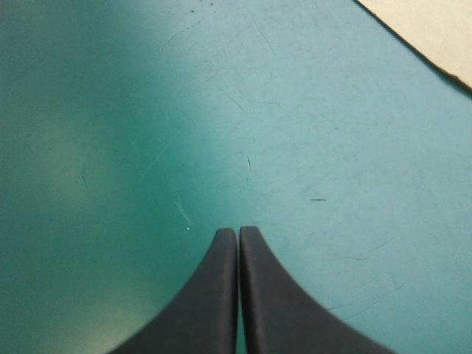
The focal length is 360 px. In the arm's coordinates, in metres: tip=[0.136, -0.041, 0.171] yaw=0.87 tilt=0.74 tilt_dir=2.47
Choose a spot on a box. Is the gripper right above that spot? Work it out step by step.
Box: pixel (435, 30)
Spot straight below the gripper: (242, 277)
Gap right in the picture ≈ 0.143 m
Gap up in the picture ≈ 0.161 m
Picture right, in the arm's axes = (cos(yaw), sin(yaw)) = (cos(0.87), sin(0.87)) = (0.645, 0.764)
Picture up, in the arm's axes = (-sin(yaw), cos(yaw)) = (-0.764, 0.645)
Move = gap right × picture right + gap up × picture up = 0.143 × (0.645, 0.764) + 0.161 × (-0.764, 0.645) = (-0.031, 0.213) m
New position = tip + move = (0.136, -0.041) + (-0.031, 0.213) = (0.105, 0.172) m
Distance to move = √((-0.031)² + 0.213²) = 0.215 m
Lined up (within 0.02 m)? 0.215 ≥ 0.02, so no
